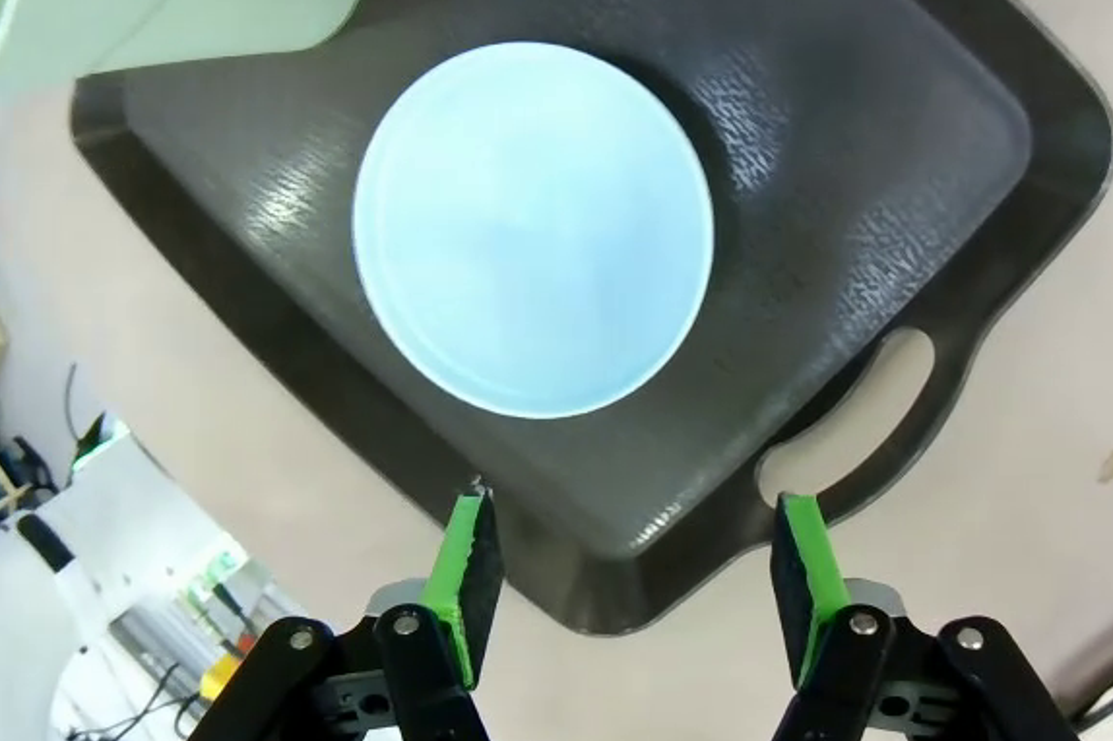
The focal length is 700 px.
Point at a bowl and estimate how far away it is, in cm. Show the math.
Position in the image: (532, 227)
Edge pixels: (532, 43), (532, 418)
Span in pixels = 418 − 43 = 375 px
True span ≈ 11.4 cm
Distance from the camera = focal length × true span / span in pixels = 700 × 11.4 / 375 = 21.3 cm
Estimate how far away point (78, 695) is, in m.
0.644
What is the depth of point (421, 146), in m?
0.207
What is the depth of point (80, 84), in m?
0.274
